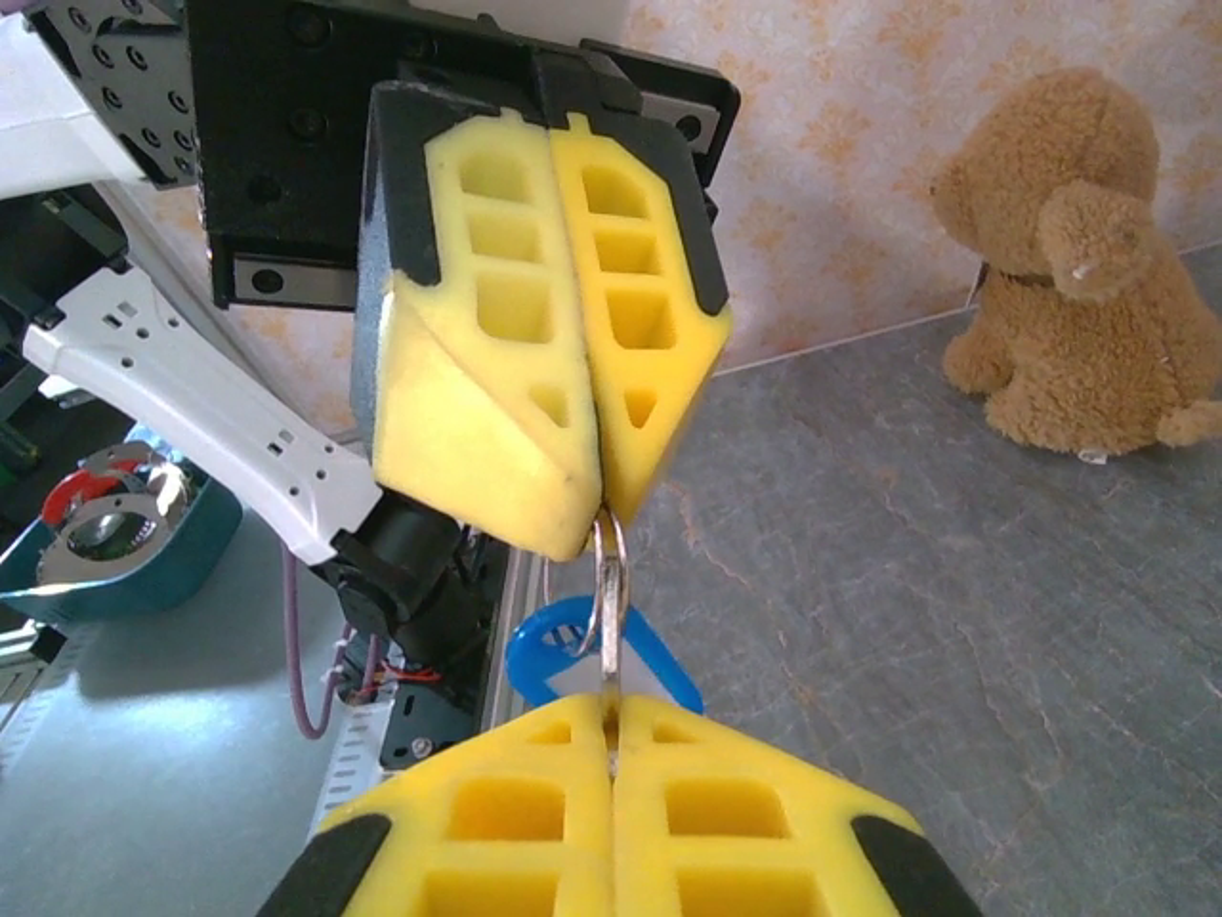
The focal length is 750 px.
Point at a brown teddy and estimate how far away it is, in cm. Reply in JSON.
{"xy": [1093, 342], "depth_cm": 44.9}
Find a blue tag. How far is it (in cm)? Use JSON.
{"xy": [545, 669], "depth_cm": 10.8}
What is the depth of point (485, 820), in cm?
7.4
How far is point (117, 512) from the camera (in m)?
0.770
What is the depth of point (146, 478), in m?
0.788
